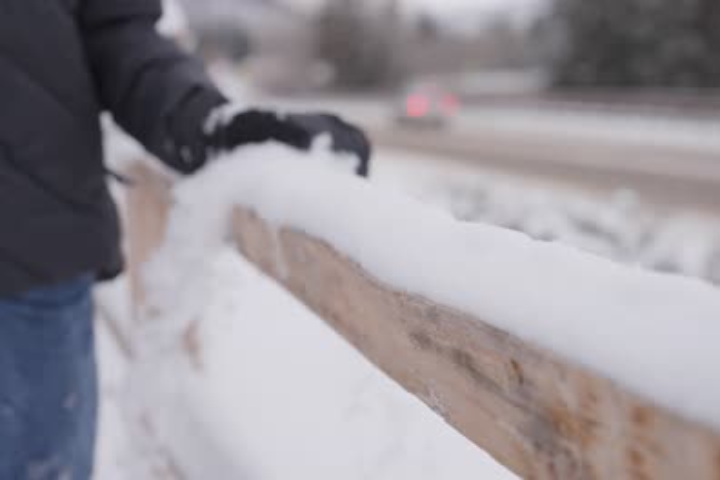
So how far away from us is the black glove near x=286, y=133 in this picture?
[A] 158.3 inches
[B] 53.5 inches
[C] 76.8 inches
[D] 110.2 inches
[B] 53.5 inches
